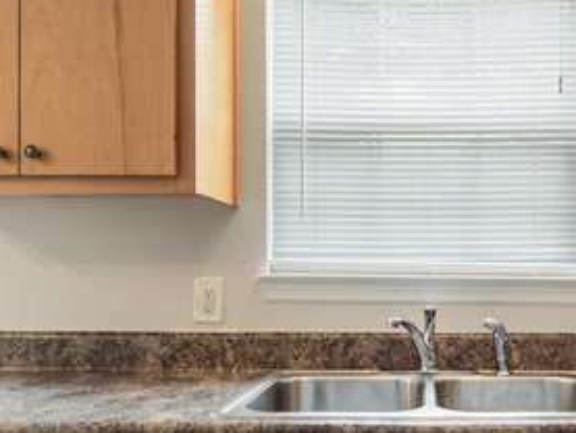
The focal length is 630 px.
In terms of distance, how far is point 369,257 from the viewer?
1.83 metres

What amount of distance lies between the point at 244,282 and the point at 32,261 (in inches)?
23.8

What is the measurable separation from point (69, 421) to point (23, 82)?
797 millimetres

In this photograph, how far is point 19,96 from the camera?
1.64 metres

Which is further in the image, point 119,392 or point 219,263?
point 219,263

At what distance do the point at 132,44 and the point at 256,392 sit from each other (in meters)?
0.85

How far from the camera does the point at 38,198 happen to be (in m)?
1.99

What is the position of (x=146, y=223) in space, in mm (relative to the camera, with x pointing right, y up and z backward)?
(-381, -25, -1925)

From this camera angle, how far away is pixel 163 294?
1903mm

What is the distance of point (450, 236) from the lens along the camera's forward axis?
1789mm

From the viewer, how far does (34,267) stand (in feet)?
6.54

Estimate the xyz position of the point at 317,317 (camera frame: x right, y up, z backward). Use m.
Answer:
(0.09, -0.29, -1.80)

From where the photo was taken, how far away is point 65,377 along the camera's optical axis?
177cm

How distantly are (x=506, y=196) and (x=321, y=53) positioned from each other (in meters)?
0.68

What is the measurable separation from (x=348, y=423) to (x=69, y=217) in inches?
45.1

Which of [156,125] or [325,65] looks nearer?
[156,125]

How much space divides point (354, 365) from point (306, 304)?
0.22 meters

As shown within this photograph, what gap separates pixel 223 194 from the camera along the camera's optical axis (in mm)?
1783

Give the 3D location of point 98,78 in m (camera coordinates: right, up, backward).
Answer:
(-0.41, 0.31, -1.60)

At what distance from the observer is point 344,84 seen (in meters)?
1.88
